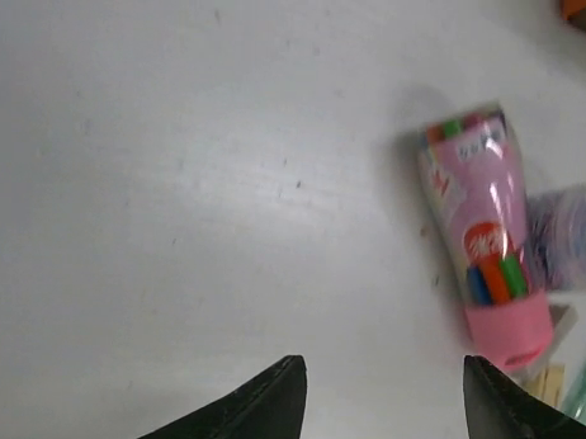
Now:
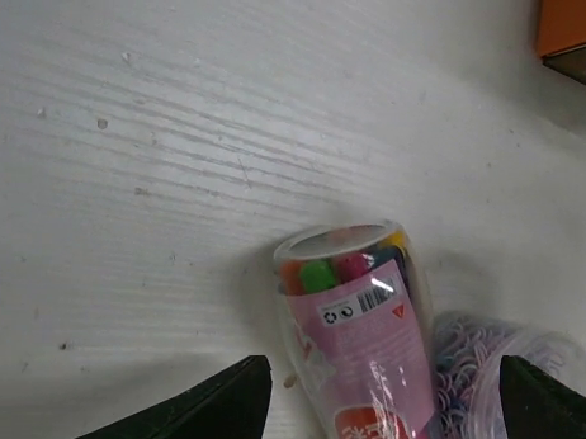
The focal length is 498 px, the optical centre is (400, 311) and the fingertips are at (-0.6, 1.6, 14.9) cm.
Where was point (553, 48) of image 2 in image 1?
[575, 9]
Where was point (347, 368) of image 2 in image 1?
[474, 190]
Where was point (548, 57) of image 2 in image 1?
[572, 17]
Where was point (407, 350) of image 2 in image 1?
[512, 182]
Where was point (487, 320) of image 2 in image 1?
[550, 191]
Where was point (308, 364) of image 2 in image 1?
[445, 198]
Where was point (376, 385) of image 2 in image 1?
[493, 204]
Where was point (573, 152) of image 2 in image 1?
out of view
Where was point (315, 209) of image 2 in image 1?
[437, 108]
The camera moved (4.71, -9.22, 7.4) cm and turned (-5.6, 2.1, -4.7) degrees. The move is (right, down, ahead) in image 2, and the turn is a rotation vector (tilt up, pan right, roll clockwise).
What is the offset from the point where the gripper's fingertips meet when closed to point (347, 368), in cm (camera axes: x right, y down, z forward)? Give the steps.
Match in image 1: (474, 190)
Lens distortion: small
With the camera's turn undone = (474, 190) rotated by (5.6, -2.1, 4.7) degrees = (469, 144)
Disparity in y = 144 - 368 = -224 px
Pixels from centre = 144 - 311 = -167 px
Depth = (focal length × move down - pixels from centre × move ahead) / disparity = (498 × (-9.22) - (-167) × 7.4) / (-224) = (-4591.56 - (-1235.8)) / (-224) = -3355.76 / (-224) = 15.0 cm
Right of the camera = (x - centre x) × depth / focal length = (347 - 400) × 15.0 / 498 = -1.6 cm
Down from the camera = (y - centre y) × depth / focal length = (368 - 311) × 15.0 / 498 = 1.7 cm
Offset = (right, down, depth) - fingertips = (-1.6, 1.7, 15.0) - (-0.6, 1.6, 14.9) = (-1.0, 0.1, 0.1) cm
Between the fingers? yes
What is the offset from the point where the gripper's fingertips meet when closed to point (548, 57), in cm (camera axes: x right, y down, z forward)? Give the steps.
Match in image 1: (572, 17)
Lens distortion: small
With the camera's turn undone = (572, 17) rotated by (5.6, -2.1, 4.7) degrees = (589, -33)
Disparity in y = -33 - 57 = -90 px
Pixels from centre = -33 - 311 = -344 px
Depth = (focal length × move down - pixels from centre × move ahead) / disparity = (498 × (-9.22) - (-344) × 7.4) / (-90) = (-4591.56 - (-2545.6)) / (-90) = -2045.96 / (-90) = 22.7 cm
Right of the camera = (x - centre x) × depth / focal length = (548 - 400) × 22.7 / 498 = 6.7 cm
Down from the camera = (y - centre y) × depth / focal length = (57 - 311) × 22.7 / 498 = -11.6 cm
Offset = (right, down, depth) - fingertips = (6.7, -11.6, 22.7) - (-0.6, 1.6, 14.9) = (7.3, -13.2, 7.8) cm
Between the fingers? no
